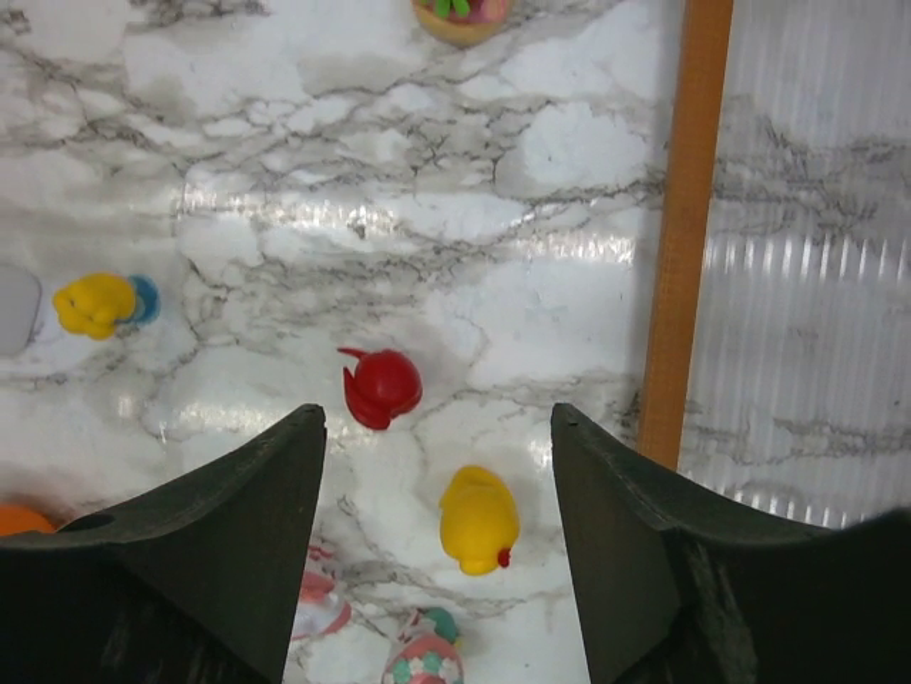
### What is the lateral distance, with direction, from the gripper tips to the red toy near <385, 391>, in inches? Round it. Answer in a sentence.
Laterally, the red toy near <385, 391> lies away from the gripper tips by 1 inch to the left.

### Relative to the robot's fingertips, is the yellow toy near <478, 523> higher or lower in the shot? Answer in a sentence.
In the shot, the yellow toy near <478, 523> appears lower than the robot's fingertips.

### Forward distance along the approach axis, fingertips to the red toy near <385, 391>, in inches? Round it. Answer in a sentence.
In the pointing direction, the distance still to close between the jaws and the red toy near <385, 391> is 3 inches.

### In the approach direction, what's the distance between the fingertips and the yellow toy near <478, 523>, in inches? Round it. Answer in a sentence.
Ignoring sideways offset, the yellow toy near <478, 523> is ahead of the fingertips along the approach axis by 1 inch.

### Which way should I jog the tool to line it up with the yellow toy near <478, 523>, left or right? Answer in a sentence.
Measured against the claw, the yellow toy near <478, 523> lies right.

